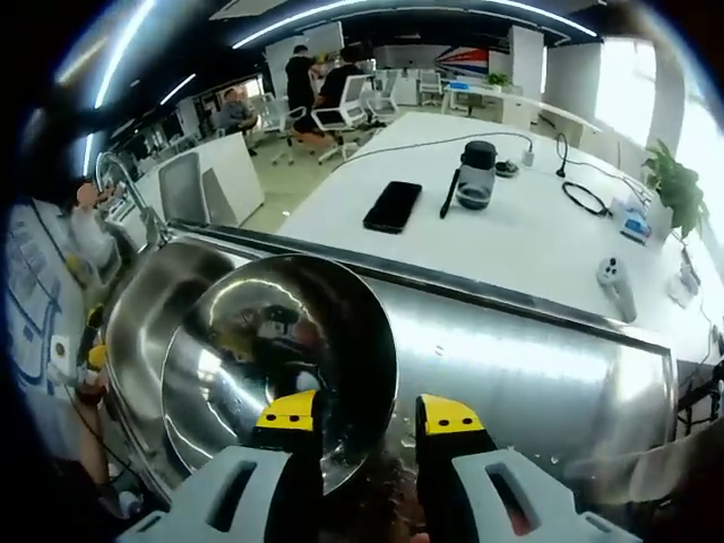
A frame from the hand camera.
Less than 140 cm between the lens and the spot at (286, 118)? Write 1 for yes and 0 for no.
0
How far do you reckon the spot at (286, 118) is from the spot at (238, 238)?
approximately 272.7 cm
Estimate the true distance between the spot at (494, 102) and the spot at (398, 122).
approximately 327.9 cm
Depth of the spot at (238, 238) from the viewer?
approximately 36.5 cm
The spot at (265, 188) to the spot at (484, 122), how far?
approximately 222.4 cm
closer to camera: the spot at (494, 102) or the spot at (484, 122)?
the spot at (484, 122)
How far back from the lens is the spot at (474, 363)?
approximately 20.8 cm
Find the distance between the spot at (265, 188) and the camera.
approximately 228.7 cm
